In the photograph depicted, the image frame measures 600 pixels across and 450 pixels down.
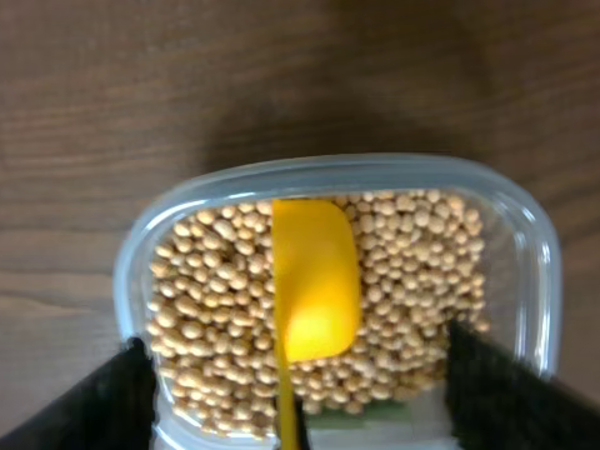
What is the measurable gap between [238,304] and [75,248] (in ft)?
0.371

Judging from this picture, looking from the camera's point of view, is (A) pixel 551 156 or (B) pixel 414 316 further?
(A) pixel 551 156

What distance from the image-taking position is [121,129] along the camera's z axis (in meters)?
0.202

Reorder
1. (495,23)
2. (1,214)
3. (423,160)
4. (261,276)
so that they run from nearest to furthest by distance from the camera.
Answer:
(423,160), (261,276), (495,23), (1,214)

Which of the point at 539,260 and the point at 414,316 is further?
the point at 414,316

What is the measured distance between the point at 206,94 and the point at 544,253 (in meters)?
0.161

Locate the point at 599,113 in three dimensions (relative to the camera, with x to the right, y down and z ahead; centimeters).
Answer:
(14.5, -5.4, 20.0)

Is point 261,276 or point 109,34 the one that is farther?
point 109,34

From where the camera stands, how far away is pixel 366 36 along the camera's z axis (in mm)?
192

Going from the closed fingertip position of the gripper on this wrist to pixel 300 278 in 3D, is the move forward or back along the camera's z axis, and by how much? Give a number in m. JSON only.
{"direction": "forward", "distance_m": 0.046}

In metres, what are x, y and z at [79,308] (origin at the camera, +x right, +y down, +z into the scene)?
(-0.125, 0.047, 0.225)

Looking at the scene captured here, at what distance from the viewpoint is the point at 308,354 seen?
152mm

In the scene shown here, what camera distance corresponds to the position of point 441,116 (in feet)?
0.658

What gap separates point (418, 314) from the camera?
17.4 cm

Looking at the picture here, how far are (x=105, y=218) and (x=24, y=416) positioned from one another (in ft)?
0.465

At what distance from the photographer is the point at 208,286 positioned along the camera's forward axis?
0.520ft

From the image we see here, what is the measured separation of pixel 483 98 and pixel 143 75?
0.547 feet

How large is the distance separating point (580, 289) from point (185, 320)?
0.676ft

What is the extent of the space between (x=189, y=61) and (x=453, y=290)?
16.3 centimetres

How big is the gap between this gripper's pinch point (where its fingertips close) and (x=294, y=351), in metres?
0.055

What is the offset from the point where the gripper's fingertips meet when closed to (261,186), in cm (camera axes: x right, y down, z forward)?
(-1.0, -4.8, 4.6)

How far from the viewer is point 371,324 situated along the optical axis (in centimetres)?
17.1

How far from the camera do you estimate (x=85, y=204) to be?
0.211 meters

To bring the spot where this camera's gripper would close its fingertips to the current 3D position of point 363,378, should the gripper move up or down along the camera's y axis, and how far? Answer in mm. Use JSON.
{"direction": "down", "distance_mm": 31}

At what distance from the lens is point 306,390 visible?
0.568 feet

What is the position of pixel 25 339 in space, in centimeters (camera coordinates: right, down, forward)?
(-16.0, 6.7, 23.0)

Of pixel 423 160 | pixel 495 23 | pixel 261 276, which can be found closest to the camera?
pixel 423 160
